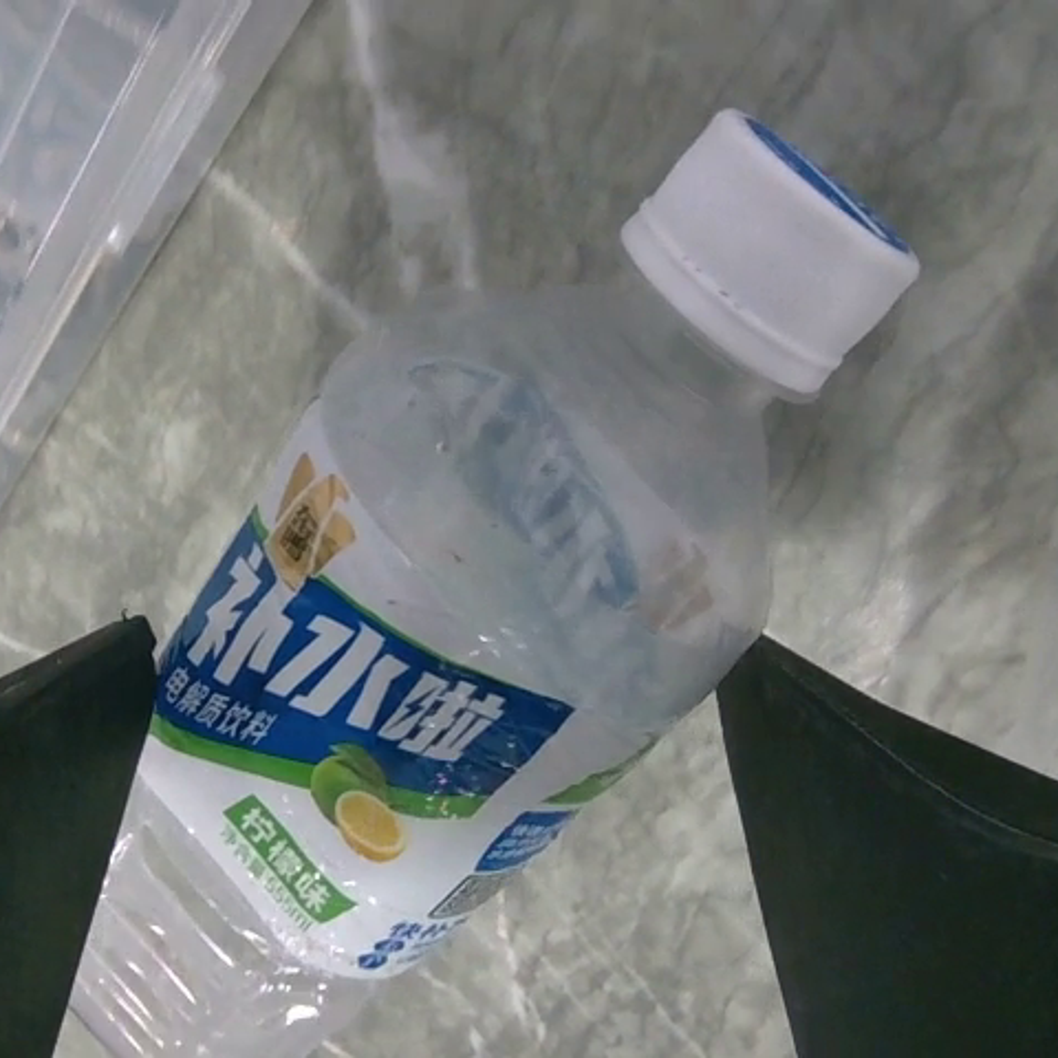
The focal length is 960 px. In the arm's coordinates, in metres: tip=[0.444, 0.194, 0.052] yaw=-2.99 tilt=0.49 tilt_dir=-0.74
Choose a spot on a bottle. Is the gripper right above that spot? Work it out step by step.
Bottle: pixel (488, 594)
Where the gripper would land: (432, 644)
Error right in the picture: about 0.016 m
Error up in the picture: about 0.023 m
Picture right, in the arm's axes = (cos(yaw), sin(yaw)) = (cos(-2.99), sin(-2.99)) = (-0.989, -0.151)
Picture up, in the arm's axes = (-sin(yaw), cos(yaw)) = (0.151, -0.989)
Move = error right * picture right + error up * picture up = 0.016 * (-0.989, -0.151) + 0.023 * (0.151, -0.989) = (-0.012, -0.025) m
Target = tip + move = (0.444, 0.194) + (-0.012, -0.025) = (0.432, 0.169) m
Distance to move = sqrt((-0.012)^2 + (-0.025)^2) = 0.028 m
Lined up (within 0.02 m)? 0.028 >= 0.02, so no
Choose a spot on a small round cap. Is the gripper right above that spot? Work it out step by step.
Small round cap: pixel (772, 258)
Where the gripper would land: (432, 644)
Error right in the picture: about 0.043 m
Error up in the picture: about 0.062 m
Picture right, in the arm's axes = (cos(yaw), sin(yaw)) = (cos(-2.99), sin(-2.99)) = (-0.989, -0.151)
Picture up, in the arm's axes = (-sin(yaw), cos(yaw)) = (0.151, -0.989)
Move = error right * picture right + error up * picture up = 0.043 * (-0.989, -0.151) + 0.062 * (0.151, -0.989) = (-0.033, -0.068) m
Target = tip + move = (0.444, 0.194) + (-0.033, -0.068) = (0.411, 0.126) m
Distance to move = sqrt((-0.033)^2 + (-0.068)^2) = 0.076 m
Lined up (within 0.02 m)? 0.076 >= 0.02, so no
